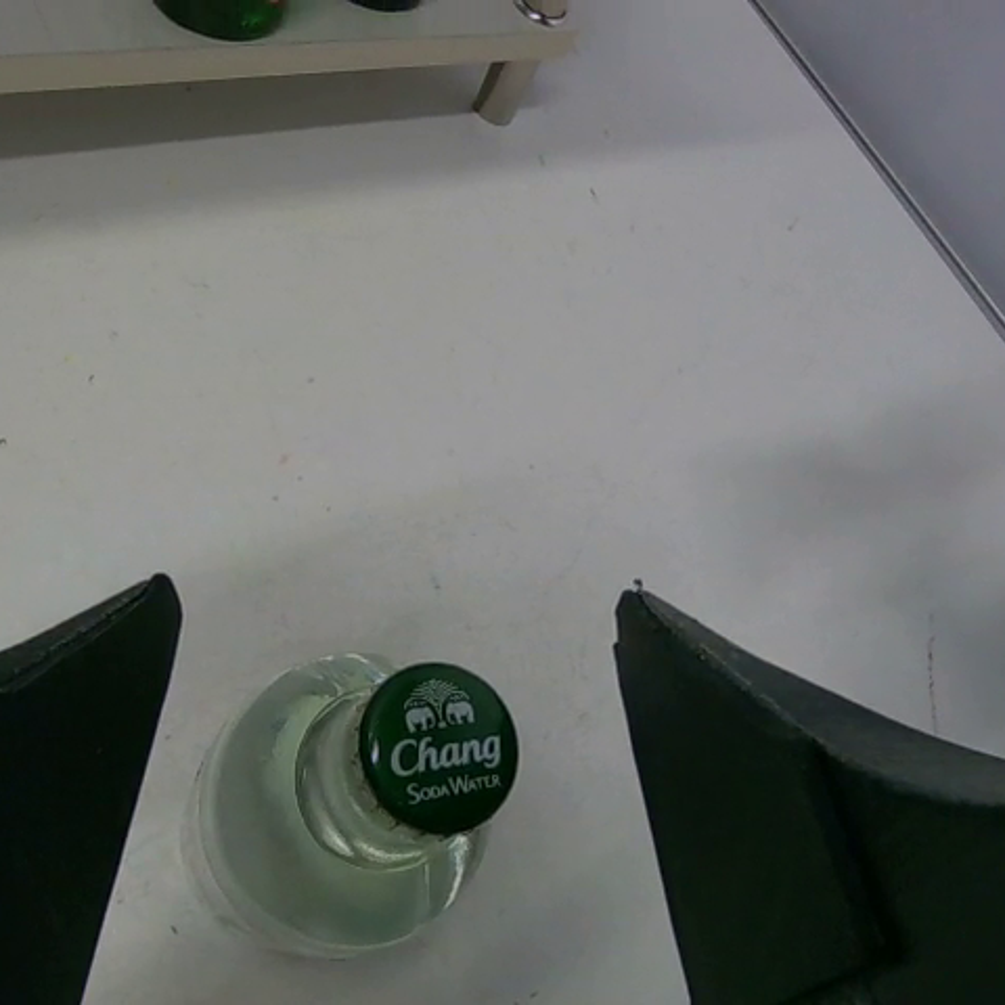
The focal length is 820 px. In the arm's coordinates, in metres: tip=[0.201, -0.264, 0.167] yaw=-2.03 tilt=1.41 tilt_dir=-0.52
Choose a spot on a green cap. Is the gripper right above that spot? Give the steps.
Green cap: pixel (436, 727)
Spot straight below the gripper: (251, 770)
Offset right in the picture ≈ 0.004 m
Offset up in the picture ≈ -0.025 m (measured in the arm's xy plane; from this camera angle, the point appears above the landing spot)
Picture right, in the arm's axes = (cos(yaw), sin(yaw)) = (cos(-2.03), sin(-2.03)) = (-0.443, -0.896)
Picture up, in the arm's axes = (-sin(yaw), cos(yaw)) = (0.896, -0.443)
Move = offset right × picture right + offset up × picture up = 0.004 × (-0.443, -0.896) + (-0.025) × (0.896, -0.443) = (-0.024, 0.007) m
Goal = tip + move = (0.201, -0.264) + (-0.024, 0.007) = (0.177, -0.257) m
Length of the move = √((-0.024)² + 0.007²) = 0.025 m
Lined up (within 0.02 m)? 0.025 ≥ 0.02, so no
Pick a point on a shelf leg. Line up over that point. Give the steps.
Shelf leg: pixel (505, 84)
Spot straight below the gripper: (251, 770)
Offset right in the picture ≈ 0.089 m
Offset up in the picture ≈ 0.368 m
Picture right, in the arm's axes = (cos(yaw), sin(yaw)) = (cos(-2.03), sin(-2.03)) = (-0.443, -0.896)
Picture up, in the arm's axes = (-sin(yaw), cos(yaw)) = (0.896, -0.443)
Move = offset right × picture right + offset up × picture up = 0.089 × (-0.443, -0.896) + 0.368 × (0.896, -0.443) = (0.290, -0.243) m
Goal = tip + move = (0.201, -0.264) + (0.290, -0.243) = (0.491, -0.507) m
Length of the move = √(0.290² + (-0.243)²) = 0.378 m
Lined up before moving (within 0.02 m)? 0.378 ≥ 0.02, so no
